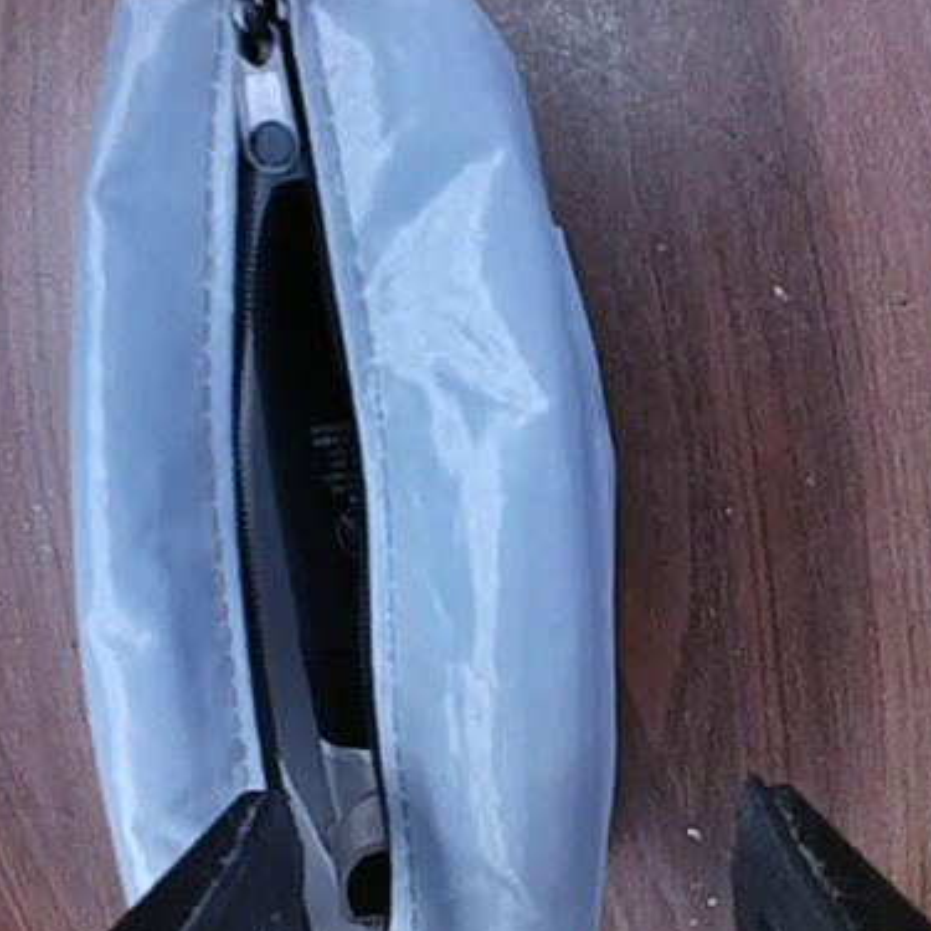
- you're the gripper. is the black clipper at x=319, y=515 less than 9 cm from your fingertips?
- Yes.
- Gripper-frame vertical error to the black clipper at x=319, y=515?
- 2.8 cm up.
